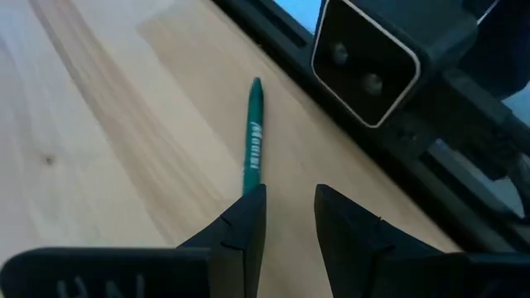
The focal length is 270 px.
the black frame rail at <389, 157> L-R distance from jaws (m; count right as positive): +0.04
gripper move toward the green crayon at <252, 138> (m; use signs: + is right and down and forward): (-0.02, -0.02, +0.03)
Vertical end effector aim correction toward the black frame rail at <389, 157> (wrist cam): up
